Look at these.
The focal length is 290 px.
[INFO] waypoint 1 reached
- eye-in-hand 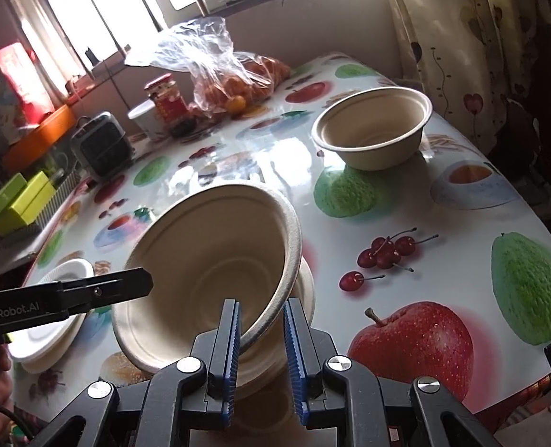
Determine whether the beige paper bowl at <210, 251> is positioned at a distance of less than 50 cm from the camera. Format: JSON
{"answer": true}
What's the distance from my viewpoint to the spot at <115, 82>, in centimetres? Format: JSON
{"answer_cm": 73.4}
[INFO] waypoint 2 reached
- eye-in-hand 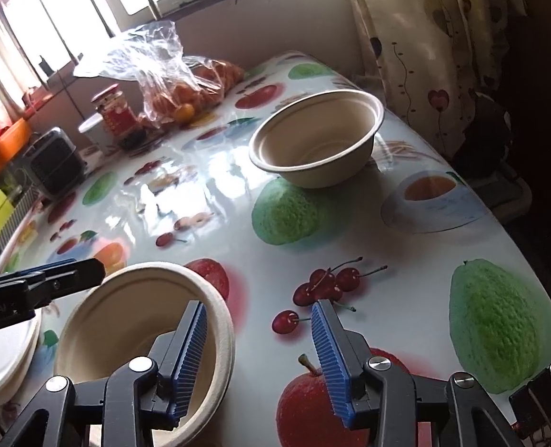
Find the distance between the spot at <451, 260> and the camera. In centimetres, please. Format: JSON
{"answer_cm": 17.5}
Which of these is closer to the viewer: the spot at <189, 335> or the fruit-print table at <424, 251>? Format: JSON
{"answer": "spot at <189, 335>"}
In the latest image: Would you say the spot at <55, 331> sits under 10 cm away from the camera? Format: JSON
{"answer": false}
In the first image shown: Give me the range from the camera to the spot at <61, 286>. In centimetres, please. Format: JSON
{"answer_cm": 10.7}
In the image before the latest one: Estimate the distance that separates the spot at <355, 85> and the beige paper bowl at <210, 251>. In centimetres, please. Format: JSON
{"answer_cm": 40.3}
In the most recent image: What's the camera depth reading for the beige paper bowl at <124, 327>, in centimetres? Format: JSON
{"answer_cm": 19.1}
